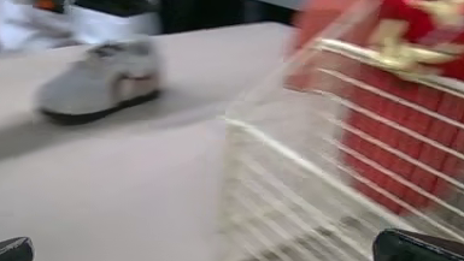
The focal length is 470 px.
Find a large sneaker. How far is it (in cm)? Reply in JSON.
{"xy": [115, 77], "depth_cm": 46.9}
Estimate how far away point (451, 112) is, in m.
0.216
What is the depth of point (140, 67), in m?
0.483
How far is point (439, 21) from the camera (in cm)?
19.6
